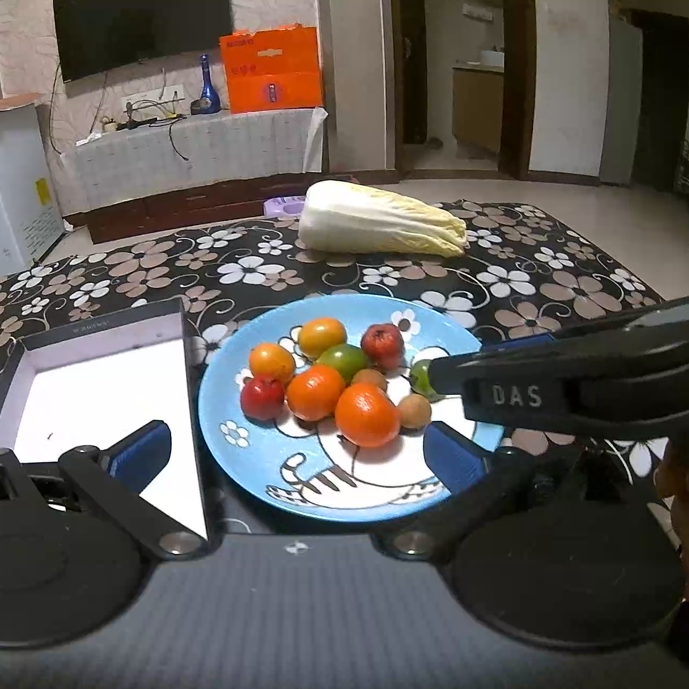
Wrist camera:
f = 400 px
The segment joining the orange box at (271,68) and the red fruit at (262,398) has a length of 1650 millimetres.
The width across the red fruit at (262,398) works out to 30 millimetres.
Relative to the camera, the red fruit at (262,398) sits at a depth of 261 millimetres.
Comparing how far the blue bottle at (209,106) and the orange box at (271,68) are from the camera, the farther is the blue bottle.
